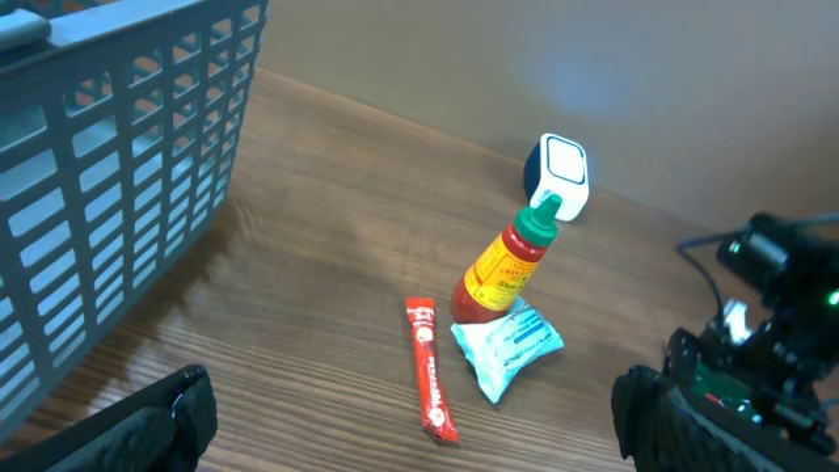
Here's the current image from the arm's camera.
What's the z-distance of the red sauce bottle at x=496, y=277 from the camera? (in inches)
Close to 17 in.

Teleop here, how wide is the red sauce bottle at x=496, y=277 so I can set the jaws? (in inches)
It measures about 2 in.

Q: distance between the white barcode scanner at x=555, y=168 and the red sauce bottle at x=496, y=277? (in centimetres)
Around 33 cm.

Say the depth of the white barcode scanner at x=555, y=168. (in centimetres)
About 68 cm from the camera.

